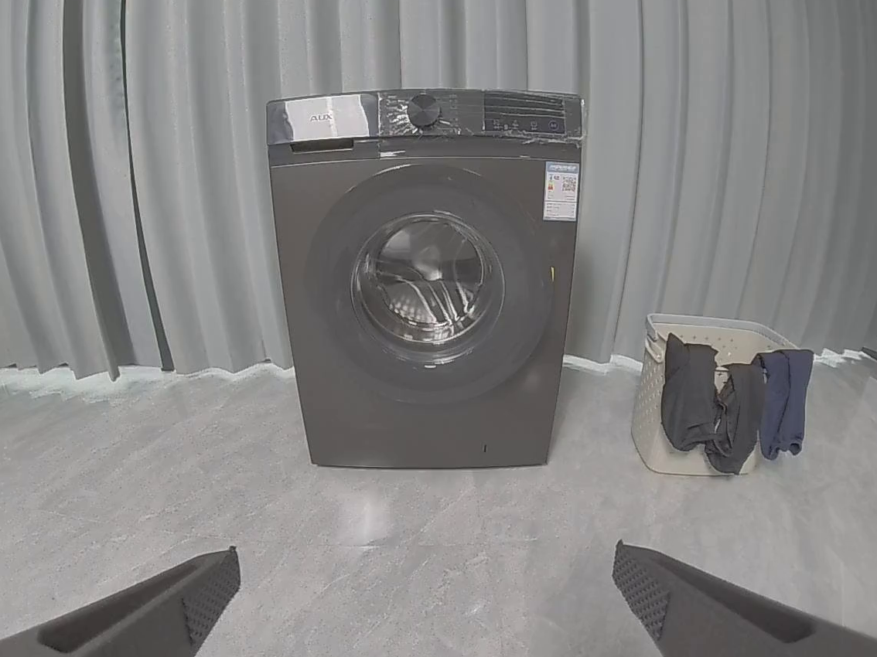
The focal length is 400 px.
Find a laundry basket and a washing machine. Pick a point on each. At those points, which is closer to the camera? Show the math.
Laundry basket: at (735, 338), depth ~ 94.1 cm
Washing machine: at (426, 211), depth ~ 69.4 cm
Depths: 69.4 < 94.1
Answer: washing machine
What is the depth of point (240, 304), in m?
1.410
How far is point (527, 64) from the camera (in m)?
1.088
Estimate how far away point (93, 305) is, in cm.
119.4
